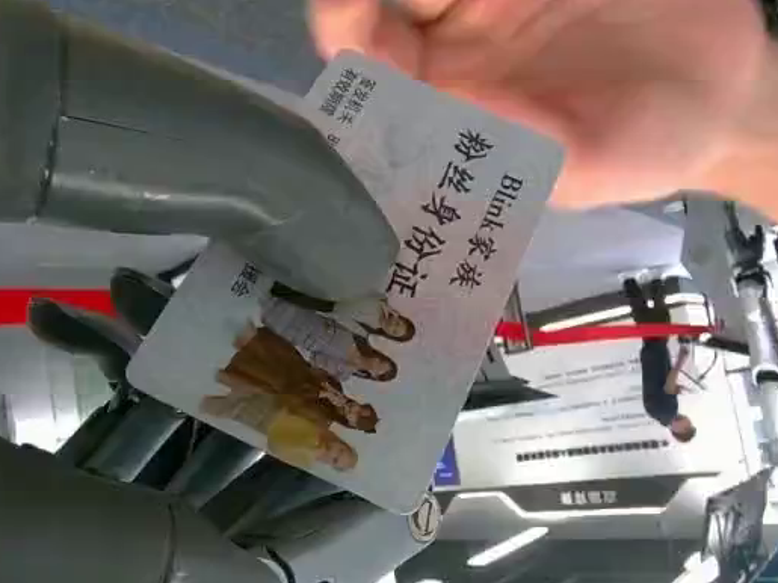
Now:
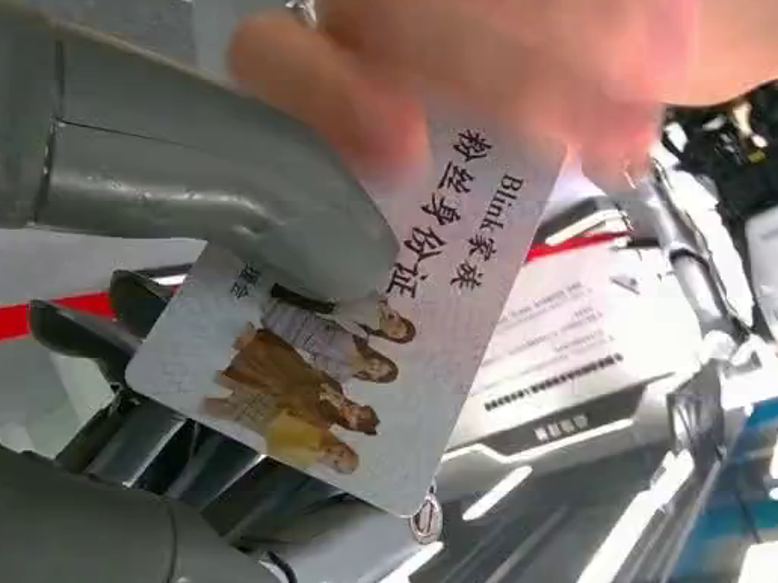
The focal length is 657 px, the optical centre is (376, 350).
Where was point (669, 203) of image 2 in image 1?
[770, 319]
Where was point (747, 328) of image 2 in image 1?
out of view
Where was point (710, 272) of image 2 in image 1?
out of view
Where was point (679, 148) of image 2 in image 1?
out of view
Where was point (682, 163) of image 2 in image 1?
out of view
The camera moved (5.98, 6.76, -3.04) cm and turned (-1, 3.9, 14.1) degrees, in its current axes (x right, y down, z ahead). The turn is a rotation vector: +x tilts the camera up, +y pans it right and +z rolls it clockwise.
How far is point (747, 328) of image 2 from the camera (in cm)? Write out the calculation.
In image 1: out of view, so can't triangulate
Estimated depth ≈ 179.1 cm
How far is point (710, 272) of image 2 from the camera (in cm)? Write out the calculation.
In image 1: out of view, so can't triangulate
Estimated depth ≈ 182.3 cm
